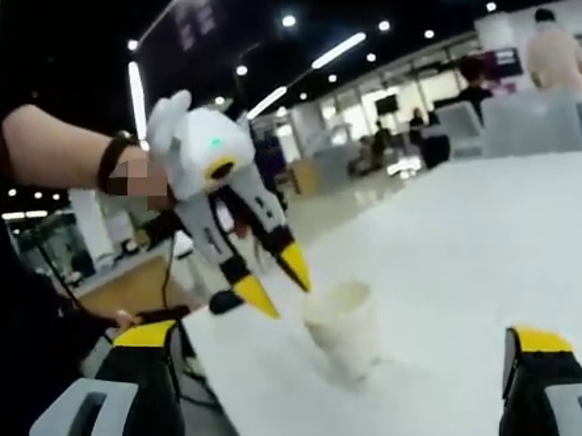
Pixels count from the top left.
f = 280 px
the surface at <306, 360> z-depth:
34.7 centimetres
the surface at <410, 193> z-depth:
90.1 centimetres
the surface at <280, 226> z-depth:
26.7 centimetres
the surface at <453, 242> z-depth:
47.9 centimetres
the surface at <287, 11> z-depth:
310.9 centimetres
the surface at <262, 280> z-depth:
67.0 centimetres
